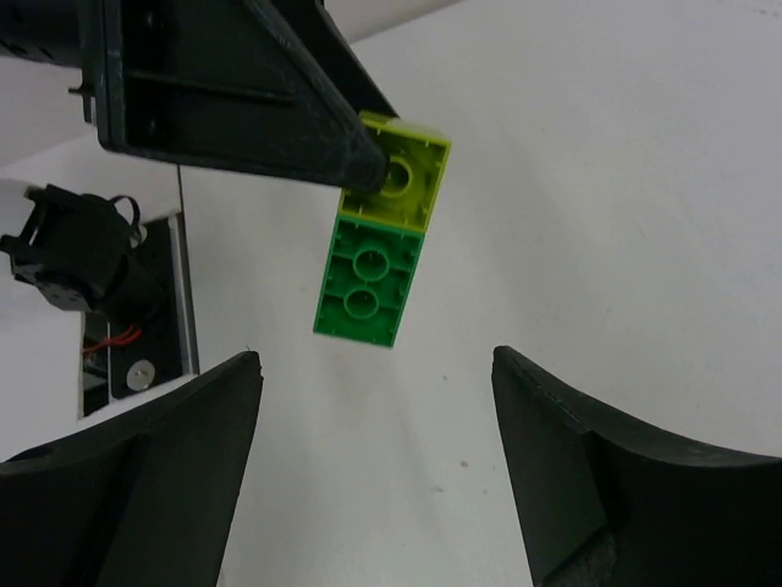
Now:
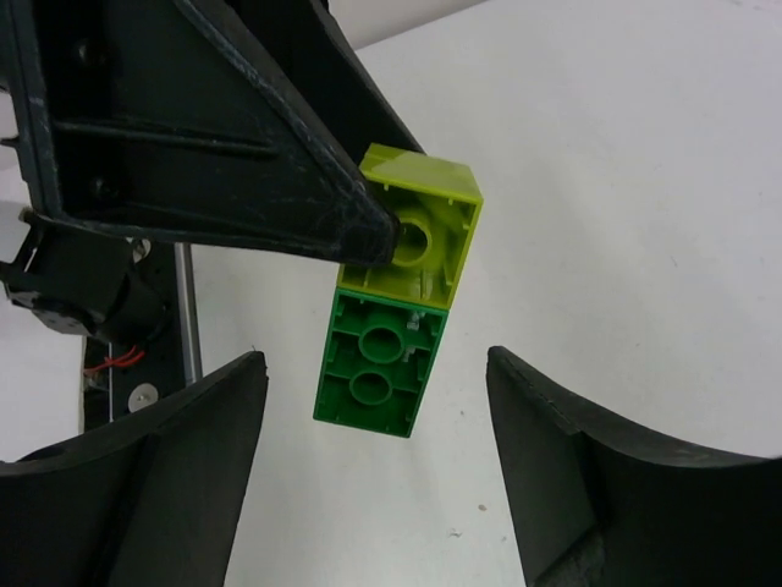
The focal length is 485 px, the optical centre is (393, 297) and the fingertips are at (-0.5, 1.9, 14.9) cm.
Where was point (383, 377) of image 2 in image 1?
[371, 294]
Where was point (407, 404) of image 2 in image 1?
[390, 318]
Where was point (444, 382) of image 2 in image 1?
[426, 348]
